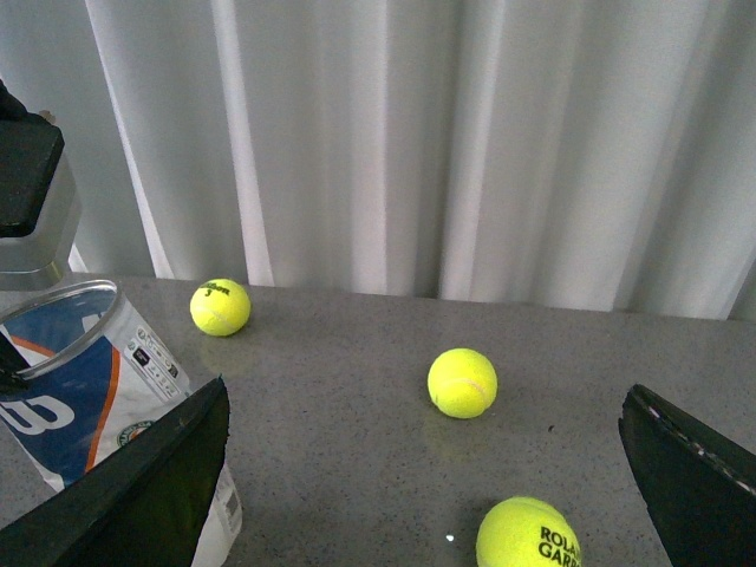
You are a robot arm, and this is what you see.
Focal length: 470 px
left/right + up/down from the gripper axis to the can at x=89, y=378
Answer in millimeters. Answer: 137 to the left / 69 down
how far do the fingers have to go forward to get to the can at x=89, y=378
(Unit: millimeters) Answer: 84
